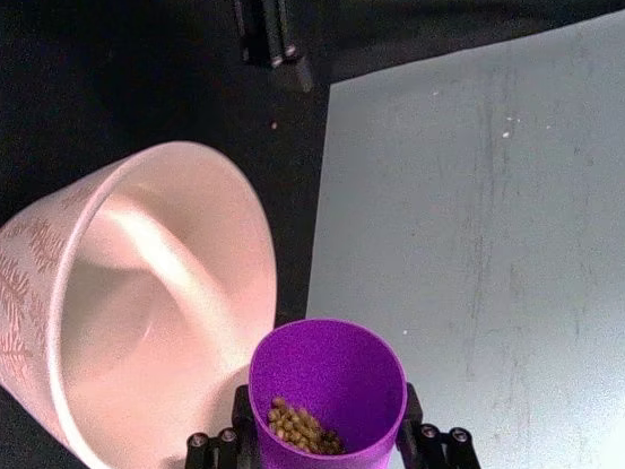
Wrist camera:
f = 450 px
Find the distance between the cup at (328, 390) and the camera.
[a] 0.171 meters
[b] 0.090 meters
[a]
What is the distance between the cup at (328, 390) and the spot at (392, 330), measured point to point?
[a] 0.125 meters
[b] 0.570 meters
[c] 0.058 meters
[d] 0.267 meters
[b]
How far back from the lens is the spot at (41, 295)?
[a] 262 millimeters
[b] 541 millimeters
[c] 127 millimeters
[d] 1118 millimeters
[c]
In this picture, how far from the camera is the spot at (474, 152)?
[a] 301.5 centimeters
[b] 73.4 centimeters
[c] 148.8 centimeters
[b]
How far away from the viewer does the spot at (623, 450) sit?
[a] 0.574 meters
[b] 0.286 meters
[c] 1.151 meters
[a]
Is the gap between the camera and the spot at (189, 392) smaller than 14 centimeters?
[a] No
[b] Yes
[a]
